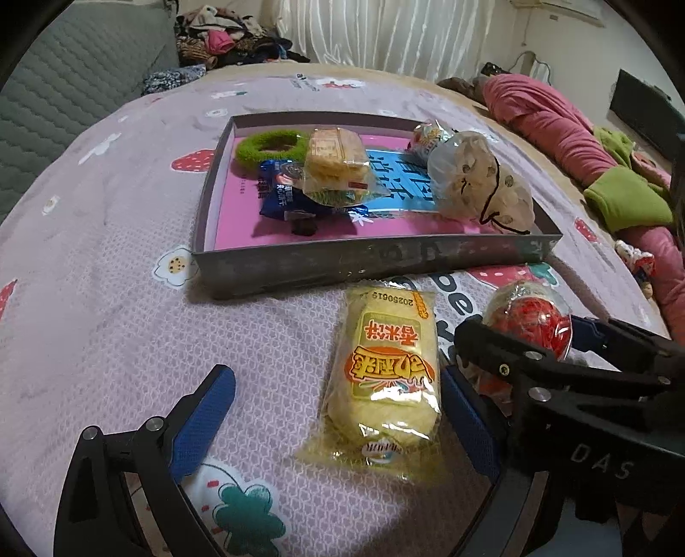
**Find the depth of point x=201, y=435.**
7.5 centimeters

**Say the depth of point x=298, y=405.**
10.7 centimeters

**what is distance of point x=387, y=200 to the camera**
20.8 centimeters

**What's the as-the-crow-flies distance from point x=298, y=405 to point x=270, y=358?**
2.7 centimeters

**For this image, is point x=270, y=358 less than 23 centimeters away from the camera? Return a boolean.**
true

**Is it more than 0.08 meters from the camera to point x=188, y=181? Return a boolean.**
true

